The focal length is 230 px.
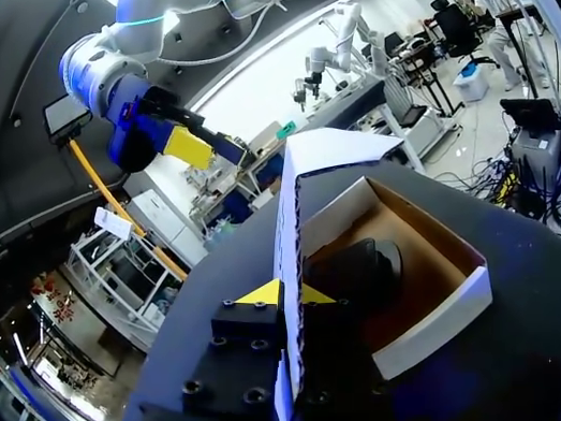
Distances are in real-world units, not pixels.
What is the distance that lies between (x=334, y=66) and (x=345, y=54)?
0.388 ft

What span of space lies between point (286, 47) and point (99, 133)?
4240 mm

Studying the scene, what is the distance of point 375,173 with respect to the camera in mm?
323

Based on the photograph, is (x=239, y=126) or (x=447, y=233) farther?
(x=239, y=126)

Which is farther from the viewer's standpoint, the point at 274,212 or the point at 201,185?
the point at 201,185

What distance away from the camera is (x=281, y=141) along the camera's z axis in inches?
166.43

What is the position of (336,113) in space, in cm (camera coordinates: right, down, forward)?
(35.2, -61.4, 131.2)

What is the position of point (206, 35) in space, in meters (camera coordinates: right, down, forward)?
(-1.429, -3.238, 3.152)

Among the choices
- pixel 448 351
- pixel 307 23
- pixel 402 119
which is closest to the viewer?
pixel 448 351

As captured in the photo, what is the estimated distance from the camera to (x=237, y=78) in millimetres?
4194

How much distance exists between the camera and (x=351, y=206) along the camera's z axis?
266 millimetres

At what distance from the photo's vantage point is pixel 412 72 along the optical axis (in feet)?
10.627

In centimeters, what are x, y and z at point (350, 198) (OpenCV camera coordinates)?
(8.4, -1.4, 26.3)

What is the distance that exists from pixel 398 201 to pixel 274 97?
4.756 m

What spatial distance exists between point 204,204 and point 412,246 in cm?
471.3

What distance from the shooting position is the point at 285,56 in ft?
13.308

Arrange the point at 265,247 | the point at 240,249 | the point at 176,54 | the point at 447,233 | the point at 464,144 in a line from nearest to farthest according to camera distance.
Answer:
the point at 447,233, the point at 265,247, the point at 240,249, the point at 464,144, the point at 176,54

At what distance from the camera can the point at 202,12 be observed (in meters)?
2.399

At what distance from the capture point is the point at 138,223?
3.611 meters

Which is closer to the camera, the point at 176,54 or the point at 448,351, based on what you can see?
the point at 448,351

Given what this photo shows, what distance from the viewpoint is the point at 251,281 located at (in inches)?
13.92

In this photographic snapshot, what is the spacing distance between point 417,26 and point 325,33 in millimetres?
2276

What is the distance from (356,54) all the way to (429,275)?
2105 mm
